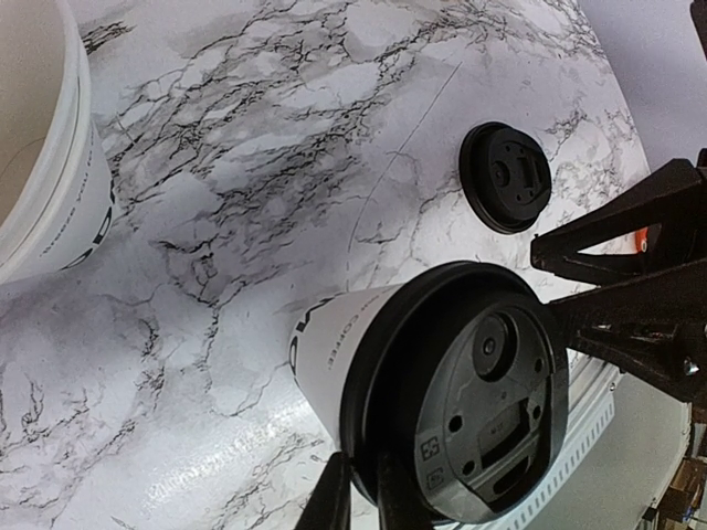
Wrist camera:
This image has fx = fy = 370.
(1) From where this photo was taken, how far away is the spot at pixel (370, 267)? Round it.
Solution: Approximately 22 cm.
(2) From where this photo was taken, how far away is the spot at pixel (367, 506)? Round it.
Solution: Approximately 22 cm.
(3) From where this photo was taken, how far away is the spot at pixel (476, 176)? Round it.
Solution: Approximately 25 cm.
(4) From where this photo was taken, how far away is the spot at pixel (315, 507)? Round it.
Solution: Approximately 7 cm.
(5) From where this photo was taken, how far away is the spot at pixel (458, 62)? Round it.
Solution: Approximately 26 cm.
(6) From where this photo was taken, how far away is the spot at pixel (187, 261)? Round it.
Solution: Approximately 18 cm.
